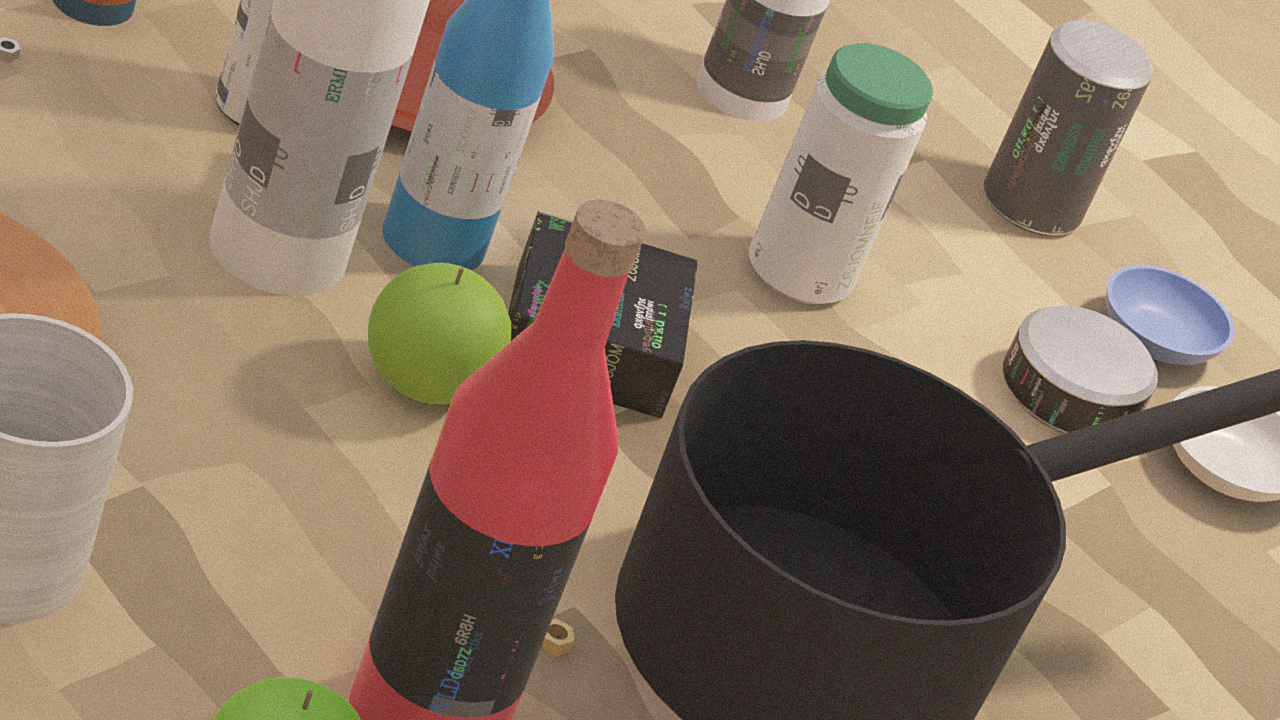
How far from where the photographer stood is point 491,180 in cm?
173.6

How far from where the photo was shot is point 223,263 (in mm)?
1717

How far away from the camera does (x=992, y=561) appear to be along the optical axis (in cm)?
164.0

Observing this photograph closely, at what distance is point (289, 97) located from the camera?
5.384 feet

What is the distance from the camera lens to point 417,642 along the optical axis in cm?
143.7

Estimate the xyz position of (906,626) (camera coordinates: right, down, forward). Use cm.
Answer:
(12.3, 12.3, 148.6)

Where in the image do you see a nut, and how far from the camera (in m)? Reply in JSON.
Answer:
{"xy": [561, 634], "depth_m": 1.574}

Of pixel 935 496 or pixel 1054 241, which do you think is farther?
pixel 1054 241

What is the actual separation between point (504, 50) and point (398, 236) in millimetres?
140

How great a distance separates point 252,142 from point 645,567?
0.315m

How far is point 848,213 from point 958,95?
11.86 inches

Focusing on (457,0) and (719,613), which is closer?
(719,613)

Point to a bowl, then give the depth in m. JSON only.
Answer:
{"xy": [1169, 314], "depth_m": 1.948}

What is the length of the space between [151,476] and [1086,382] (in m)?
0.548

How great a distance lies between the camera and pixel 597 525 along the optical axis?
1649 millimetres

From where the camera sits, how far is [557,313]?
1.344 m

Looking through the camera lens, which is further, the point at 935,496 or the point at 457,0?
the point at 457,0

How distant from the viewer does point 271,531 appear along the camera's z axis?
1573 millimetres

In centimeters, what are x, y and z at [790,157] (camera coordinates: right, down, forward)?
(8.5, -11.5, 181.6)
